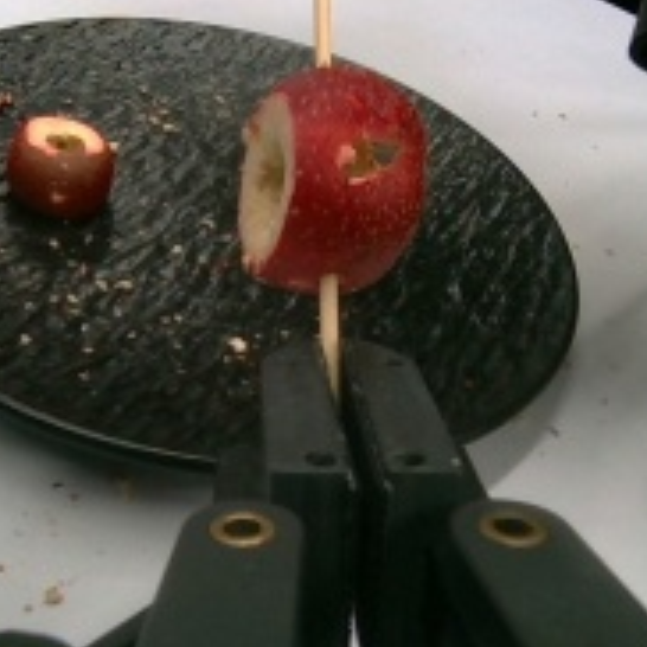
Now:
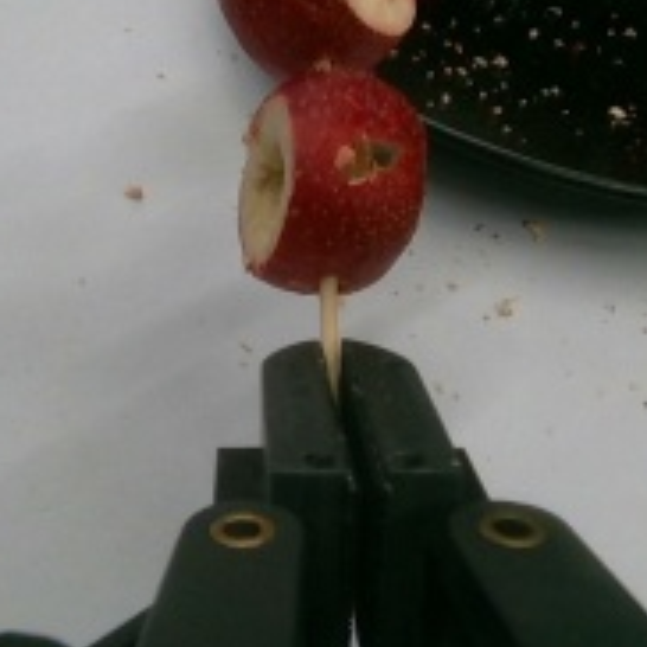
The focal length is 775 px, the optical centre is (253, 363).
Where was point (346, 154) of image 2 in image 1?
moved
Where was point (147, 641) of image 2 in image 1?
on the gripper
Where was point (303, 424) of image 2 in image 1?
on the gripper
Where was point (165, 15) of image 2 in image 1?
out of view
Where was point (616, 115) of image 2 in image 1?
[237, 347]
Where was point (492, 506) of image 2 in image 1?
on the gripper
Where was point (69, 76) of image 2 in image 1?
out of view
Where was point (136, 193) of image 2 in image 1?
out of view
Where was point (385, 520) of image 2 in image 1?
on the gripper
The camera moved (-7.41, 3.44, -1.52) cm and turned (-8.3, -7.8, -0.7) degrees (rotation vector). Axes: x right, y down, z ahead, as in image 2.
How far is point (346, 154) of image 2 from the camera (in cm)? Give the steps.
Same point in image 1: it moved, so can't triangulate
Estimated depth ~ 8.4 cm
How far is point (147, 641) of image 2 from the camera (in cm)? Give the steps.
Same point in image 1: it moves with the camera, so can't triangulate
Estimated depth ~ 5.7 cm
